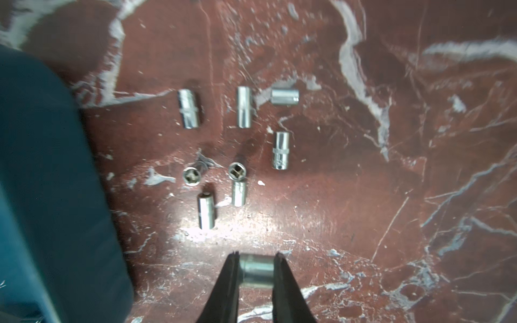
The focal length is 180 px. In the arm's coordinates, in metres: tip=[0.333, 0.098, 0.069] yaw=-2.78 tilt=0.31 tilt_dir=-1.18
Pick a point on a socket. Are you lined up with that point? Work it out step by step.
Socket: pixel (257, 270)
Where the gripper would land: (255, 262)
Gap right in the image: about 0.001 m
Gap up in the image: about 0.001 m
Image right, in the arm's axes = (cos(yaw), sin(yaw)) = (cos(-2.78), sin(-2.78)) = (-0.935, -0.354)
Image up, in the arm's axes = (-sin(yaw), cos(yaw)) = (0.354, -0.935)
Move = gap right * image right + gap up * image up = 0.001 * (-0.935, -0.354) + 0.001 * (0.354, -0.935) = (-0.001, -0.001) m
Target = tip + move = (0.333, 0.098) + (-0.001, -0.001) = (0.332, 0.097) m
Length of the move = sqrt((-0.001)^2 + (-0.001)^2) = 0.001 m
Lined up (within 0.02 m)? 0.001 < 0.02, so yes
